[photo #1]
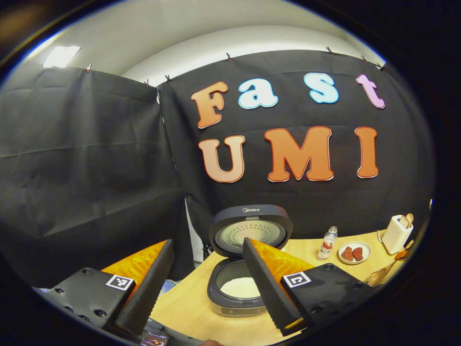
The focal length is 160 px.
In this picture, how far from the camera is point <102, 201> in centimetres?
54.7cm.

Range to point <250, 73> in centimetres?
80.6cm.

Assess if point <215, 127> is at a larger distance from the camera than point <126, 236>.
Yes.

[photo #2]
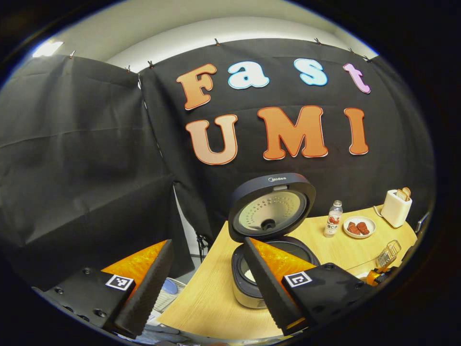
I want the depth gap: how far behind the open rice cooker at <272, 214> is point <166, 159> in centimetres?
63.6cm.

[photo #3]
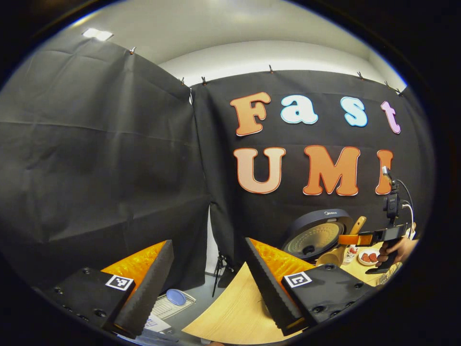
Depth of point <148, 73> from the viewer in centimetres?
62.1cm.

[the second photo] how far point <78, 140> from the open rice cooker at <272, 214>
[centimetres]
82.4cm.

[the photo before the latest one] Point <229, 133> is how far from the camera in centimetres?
89.6cm.

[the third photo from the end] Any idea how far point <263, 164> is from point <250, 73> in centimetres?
67.8cm.

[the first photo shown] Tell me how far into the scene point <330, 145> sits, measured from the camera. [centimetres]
69.7cm.

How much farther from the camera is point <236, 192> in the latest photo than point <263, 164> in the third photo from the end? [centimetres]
23.9cm.

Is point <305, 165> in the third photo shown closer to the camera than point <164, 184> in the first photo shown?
Yes.

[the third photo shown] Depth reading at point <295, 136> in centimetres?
89.8cm.

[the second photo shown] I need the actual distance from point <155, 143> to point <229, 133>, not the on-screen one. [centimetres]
55.5cm.

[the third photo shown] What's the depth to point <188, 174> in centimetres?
97.1cm.

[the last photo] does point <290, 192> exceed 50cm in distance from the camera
Yes.

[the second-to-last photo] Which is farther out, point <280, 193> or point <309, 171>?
Point <309, 171>.

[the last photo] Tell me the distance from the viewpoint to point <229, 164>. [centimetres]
113.4cm.

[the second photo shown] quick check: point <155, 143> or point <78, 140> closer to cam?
Point <78, 140>.

